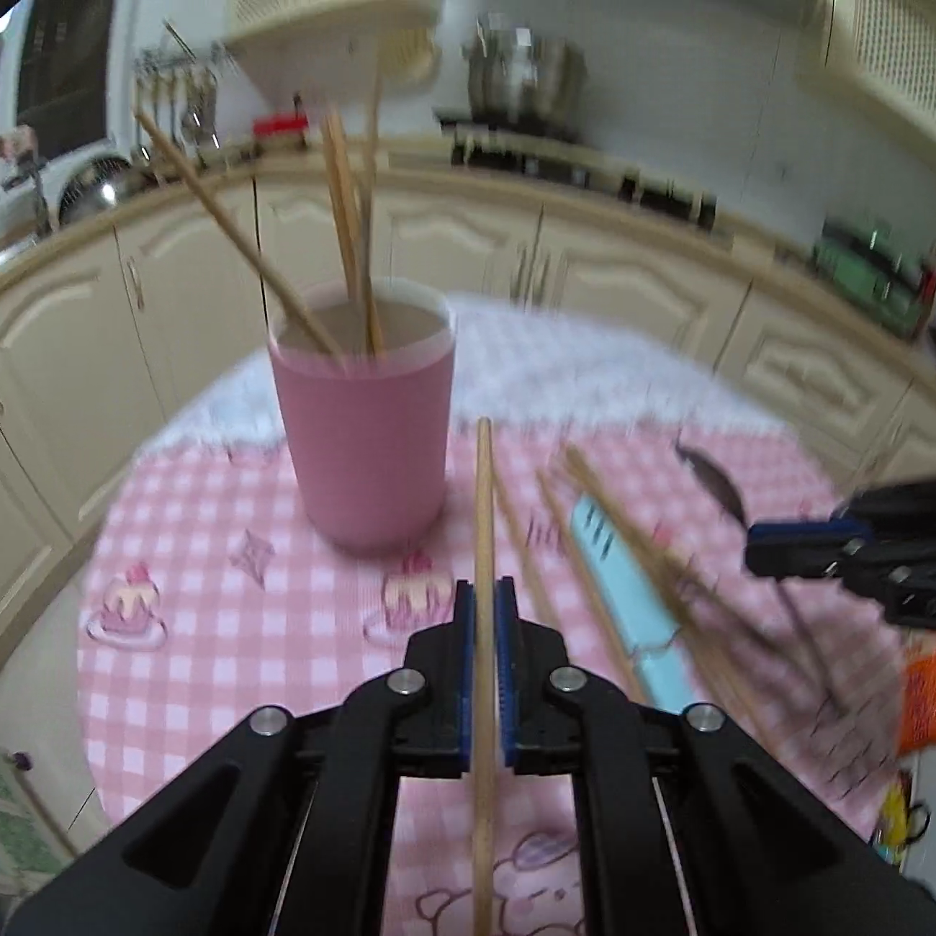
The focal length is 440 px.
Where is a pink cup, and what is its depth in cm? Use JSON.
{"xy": [366, 427], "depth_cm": 16.7}
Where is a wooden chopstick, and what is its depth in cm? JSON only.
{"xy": [294, 307], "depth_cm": 17.3}
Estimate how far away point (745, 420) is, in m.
0.357
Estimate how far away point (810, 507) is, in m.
0.291
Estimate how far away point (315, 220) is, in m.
0.911
